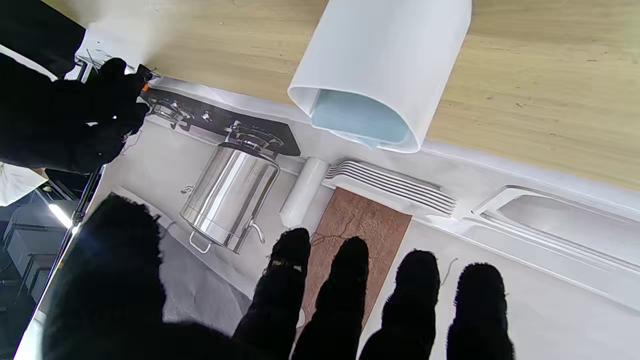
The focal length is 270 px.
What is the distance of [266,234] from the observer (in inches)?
25.27

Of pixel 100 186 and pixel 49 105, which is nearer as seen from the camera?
pixel 49 105

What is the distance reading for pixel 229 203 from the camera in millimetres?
699

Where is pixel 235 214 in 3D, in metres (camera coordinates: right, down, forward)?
(-0.198, 0.061, 0.691)

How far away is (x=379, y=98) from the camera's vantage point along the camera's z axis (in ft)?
0.489

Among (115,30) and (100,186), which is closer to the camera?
(115,30)

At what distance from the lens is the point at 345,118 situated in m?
0.210

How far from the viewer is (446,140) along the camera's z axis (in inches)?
18.46

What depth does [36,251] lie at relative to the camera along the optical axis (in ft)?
10.664

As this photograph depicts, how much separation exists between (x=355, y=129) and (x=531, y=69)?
0.170 meters

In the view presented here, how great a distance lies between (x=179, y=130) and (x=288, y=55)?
2.073 ft

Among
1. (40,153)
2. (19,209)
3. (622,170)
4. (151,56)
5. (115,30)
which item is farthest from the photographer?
(19,209)

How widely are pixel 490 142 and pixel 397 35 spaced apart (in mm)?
332

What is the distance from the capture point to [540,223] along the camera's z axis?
0.422 m

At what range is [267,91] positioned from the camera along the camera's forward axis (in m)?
0.625

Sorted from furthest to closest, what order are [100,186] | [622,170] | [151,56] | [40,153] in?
[100,186] → [151,56] → [622,170] → [40,153]

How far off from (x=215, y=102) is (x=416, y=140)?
0.789 meters

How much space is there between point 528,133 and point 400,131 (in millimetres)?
262

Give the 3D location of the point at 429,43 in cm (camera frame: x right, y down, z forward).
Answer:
(6.9, -8.7, 16.2)

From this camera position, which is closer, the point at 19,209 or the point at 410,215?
the point at 410,215

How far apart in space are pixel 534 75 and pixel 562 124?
0.300 feet

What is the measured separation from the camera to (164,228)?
800mm

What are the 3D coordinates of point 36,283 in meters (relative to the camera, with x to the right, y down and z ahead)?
(-3.206, 1.082, 3.096)
